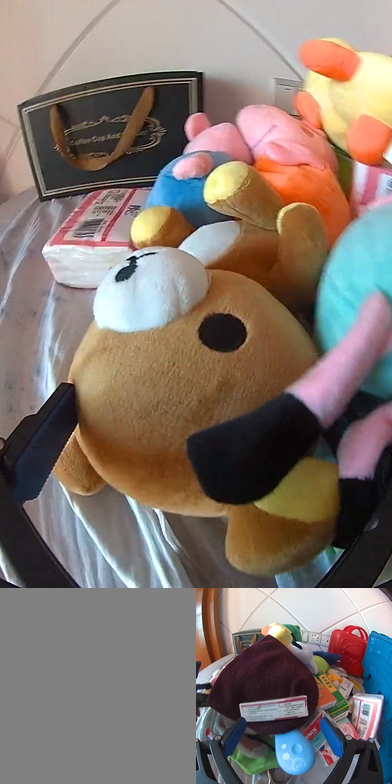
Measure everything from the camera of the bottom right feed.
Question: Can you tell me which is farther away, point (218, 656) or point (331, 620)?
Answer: Between point (218, 656) and point (331, 620), the one lying at greater depth is point (218, 656).

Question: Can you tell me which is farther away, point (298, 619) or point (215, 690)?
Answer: Between point (298, 619) and point (215, 690), the one lying at greater depth is point (298, 619).

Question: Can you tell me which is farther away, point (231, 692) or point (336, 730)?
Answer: Between point (231, 692) and point (336, 730), the one lying at greater depth is point (231, 692).

